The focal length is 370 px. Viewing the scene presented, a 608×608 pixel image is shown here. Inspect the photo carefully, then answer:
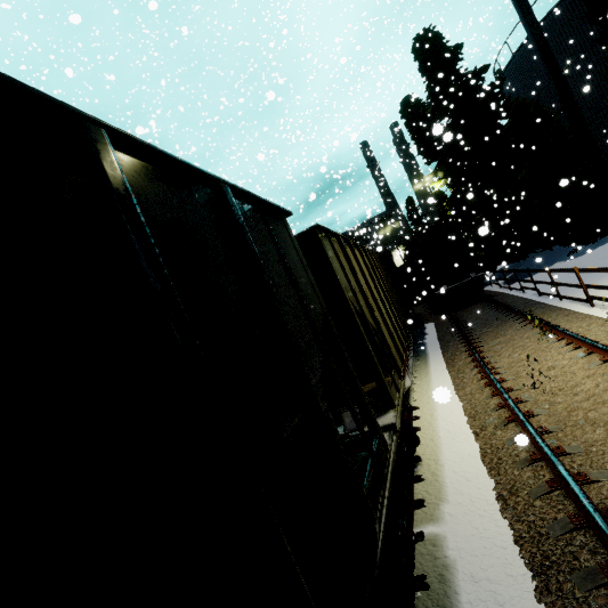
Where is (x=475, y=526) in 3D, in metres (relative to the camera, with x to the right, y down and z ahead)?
(2.09, 2.74, 4.43)

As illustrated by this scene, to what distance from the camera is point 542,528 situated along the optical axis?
401 cm

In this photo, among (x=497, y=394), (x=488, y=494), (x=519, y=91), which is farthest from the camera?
(x=519, y=91)

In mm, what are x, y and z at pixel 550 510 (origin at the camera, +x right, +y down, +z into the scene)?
(2826, 2385, 4187)

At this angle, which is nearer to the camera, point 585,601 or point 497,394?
point 585,601

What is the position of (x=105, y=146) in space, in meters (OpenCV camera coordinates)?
(-0.88, -0.69, 1.61)

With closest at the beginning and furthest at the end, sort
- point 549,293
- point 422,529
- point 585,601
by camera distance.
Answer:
point 585,601, point 422,529, point 549,293

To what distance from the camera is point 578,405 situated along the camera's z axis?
6.13 metres

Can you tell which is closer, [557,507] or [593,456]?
[557,507]

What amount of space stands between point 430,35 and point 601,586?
2672cm

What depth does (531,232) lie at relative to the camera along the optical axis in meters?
22.1

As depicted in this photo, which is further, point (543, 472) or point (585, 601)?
point (543, 472)

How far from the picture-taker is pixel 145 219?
1783 mm

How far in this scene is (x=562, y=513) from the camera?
13.3 feet

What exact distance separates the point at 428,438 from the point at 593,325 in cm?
604

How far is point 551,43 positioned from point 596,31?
2338 mm

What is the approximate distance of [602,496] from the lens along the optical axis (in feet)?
13.3

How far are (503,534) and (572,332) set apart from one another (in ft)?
22.0

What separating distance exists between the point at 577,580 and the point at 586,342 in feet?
21.1

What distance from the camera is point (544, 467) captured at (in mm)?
4917

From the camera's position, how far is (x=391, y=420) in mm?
4815

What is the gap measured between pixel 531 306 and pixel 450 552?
13.5m

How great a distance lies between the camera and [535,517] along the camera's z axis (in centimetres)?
421
